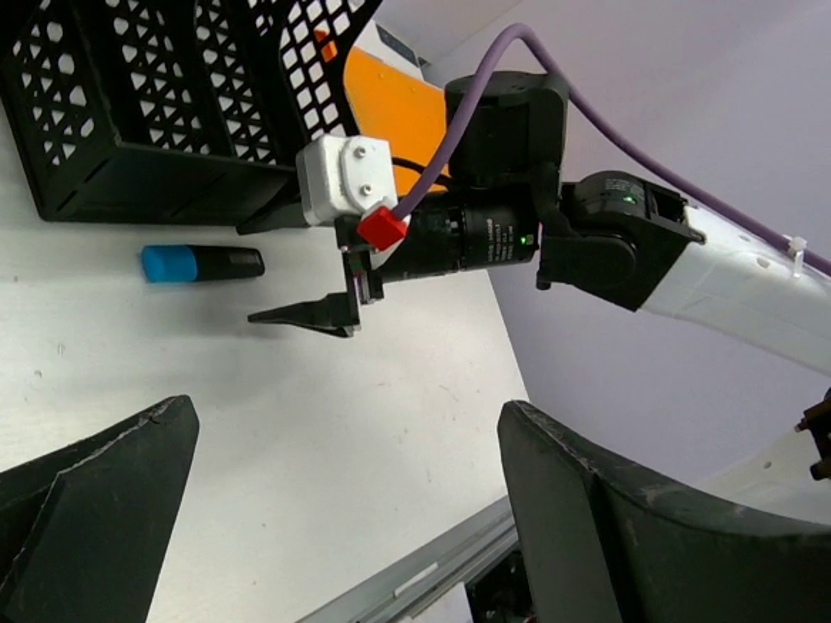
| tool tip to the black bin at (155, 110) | 37 cm |
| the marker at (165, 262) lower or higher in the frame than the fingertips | higher |
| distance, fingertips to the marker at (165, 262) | 27 cm |
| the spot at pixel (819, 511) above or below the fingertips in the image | below |
